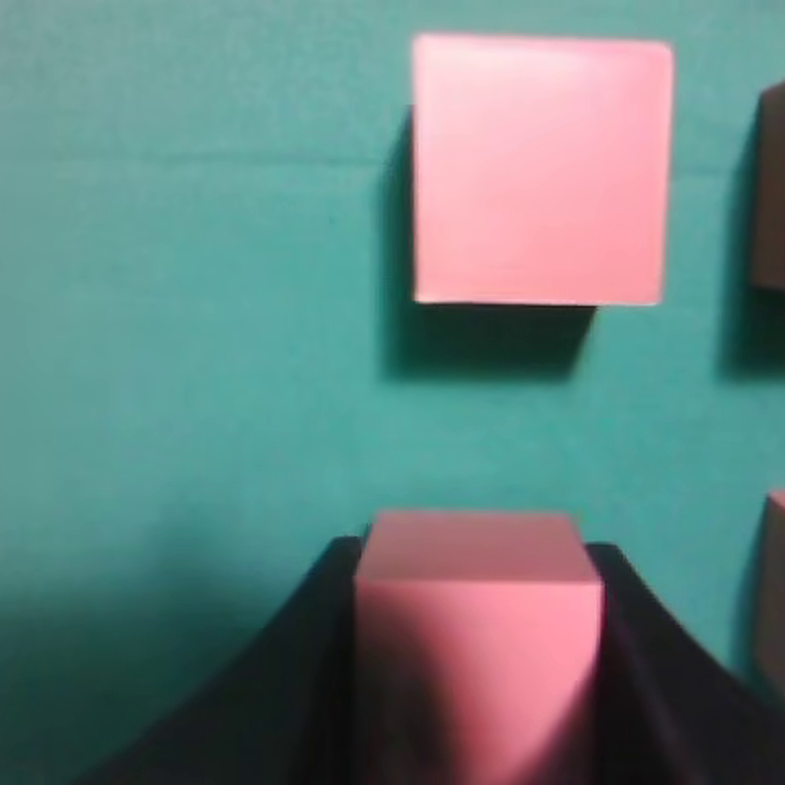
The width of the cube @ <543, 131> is 32 millimeters.
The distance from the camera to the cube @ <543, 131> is 99 millimeters.
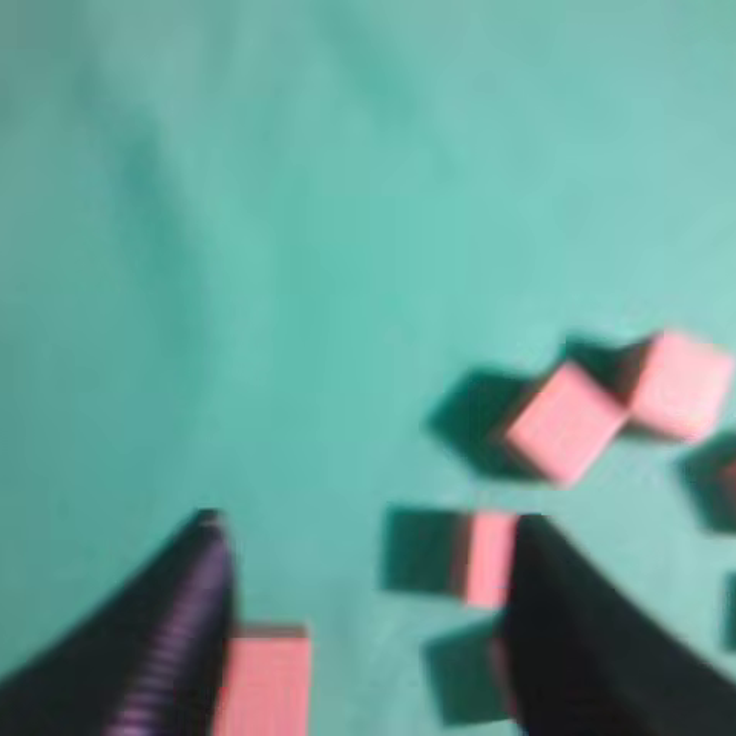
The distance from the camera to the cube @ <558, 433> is 255 millimeters.
